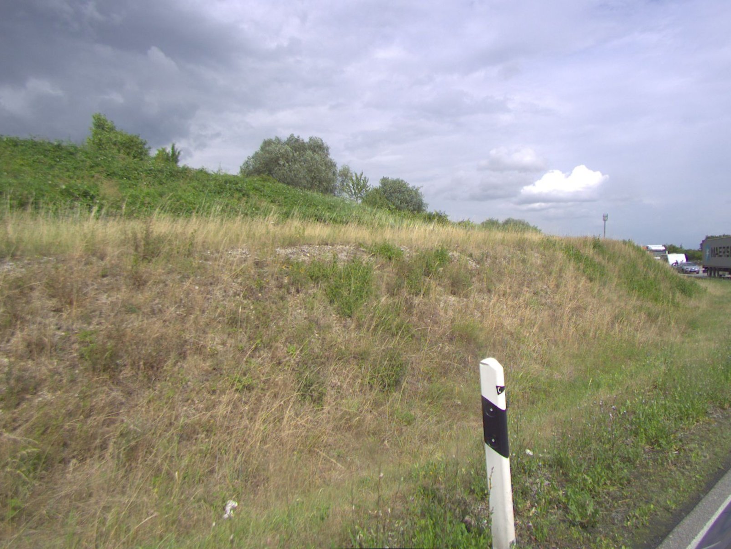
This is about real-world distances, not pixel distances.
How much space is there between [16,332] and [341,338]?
3652 mm

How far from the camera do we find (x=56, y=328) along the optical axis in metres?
5.11

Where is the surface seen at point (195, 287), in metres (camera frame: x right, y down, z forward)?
(-2.31, 0.17, 6.33)

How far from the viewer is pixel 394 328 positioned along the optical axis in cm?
699

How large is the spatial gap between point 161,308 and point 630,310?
12639 millimetres

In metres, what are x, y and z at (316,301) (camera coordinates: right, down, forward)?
(-0.74, 0.40, 6.96)

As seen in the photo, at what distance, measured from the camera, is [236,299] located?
6513mm

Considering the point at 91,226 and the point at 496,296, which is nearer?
the point at 91,226

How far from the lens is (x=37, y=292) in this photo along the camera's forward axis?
5329 mm

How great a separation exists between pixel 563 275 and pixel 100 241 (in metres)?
11.8

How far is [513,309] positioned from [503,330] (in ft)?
3.74

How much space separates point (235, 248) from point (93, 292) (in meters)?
2.47

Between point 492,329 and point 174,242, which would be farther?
point 492,329

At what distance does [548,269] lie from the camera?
43.2 feet

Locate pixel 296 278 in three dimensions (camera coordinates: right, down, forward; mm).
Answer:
(-1087, 60, 7282)

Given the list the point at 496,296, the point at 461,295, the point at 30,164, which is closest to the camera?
the point at 461,295

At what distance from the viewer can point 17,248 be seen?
620 centimetres

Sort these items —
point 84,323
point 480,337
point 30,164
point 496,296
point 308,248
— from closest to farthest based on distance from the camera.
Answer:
point 84,323, point 480,337, point 308,248, point 496,296, point 30,164

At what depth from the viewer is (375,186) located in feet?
216

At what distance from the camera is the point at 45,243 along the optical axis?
6397mm

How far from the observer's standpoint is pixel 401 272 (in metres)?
8.38

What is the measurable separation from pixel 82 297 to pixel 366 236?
608cm
